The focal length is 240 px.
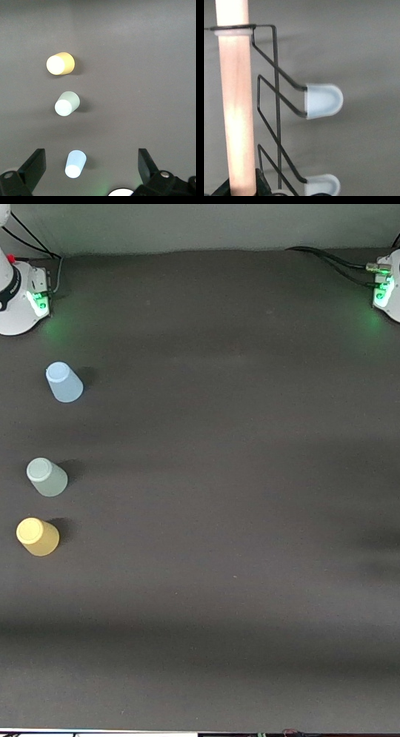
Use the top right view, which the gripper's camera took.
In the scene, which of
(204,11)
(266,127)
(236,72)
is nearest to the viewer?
(236,72)

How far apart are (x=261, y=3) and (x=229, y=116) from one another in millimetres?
315

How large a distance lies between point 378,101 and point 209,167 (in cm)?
33.1

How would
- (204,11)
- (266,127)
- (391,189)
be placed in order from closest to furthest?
1. (204,11)
2. (266,127)
3. (391,189)

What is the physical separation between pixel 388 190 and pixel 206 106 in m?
0.37

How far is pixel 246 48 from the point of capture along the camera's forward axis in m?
0.11

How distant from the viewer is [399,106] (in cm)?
45.0

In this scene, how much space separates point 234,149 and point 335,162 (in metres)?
0.36

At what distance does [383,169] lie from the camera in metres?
0.47

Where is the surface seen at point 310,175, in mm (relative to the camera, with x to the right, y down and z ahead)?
(14, 145, 456)

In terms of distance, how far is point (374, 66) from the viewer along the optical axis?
0.43 metres

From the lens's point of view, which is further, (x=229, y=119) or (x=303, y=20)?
(x=303, y=20)

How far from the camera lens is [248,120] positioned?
0.12m

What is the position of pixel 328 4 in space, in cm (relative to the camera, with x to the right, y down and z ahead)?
(4.2, -15.1, 40.1)

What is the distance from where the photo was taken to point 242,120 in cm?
11.8

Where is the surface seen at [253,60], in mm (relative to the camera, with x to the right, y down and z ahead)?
(-84, -65, 404)

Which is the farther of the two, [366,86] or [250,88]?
[366,86]

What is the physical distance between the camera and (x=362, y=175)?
1.538ft

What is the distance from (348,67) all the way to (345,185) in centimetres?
22.2

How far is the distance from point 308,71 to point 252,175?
11.94 inches

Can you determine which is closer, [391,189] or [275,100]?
[275,100]

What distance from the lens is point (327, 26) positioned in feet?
1.34

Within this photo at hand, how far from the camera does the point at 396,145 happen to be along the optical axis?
1.525ft
